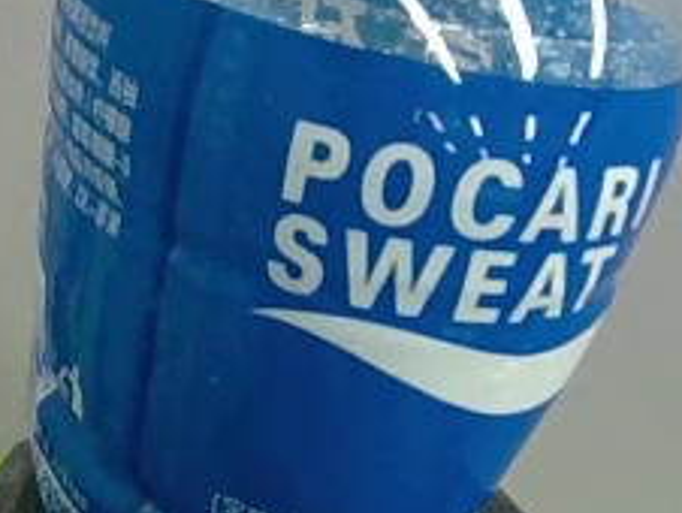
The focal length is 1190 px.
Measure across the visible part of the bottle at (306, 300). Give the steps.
Real span ≈ 4.9 cm
Edges: (43, 290), (601, 312)
Span in the image = √((601 - 43)² + (312 - 290)²) = 558 px
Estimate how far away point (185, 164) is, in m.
0.089
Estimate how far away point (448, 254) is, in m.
0.088
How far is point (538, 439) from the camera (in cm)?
40.0
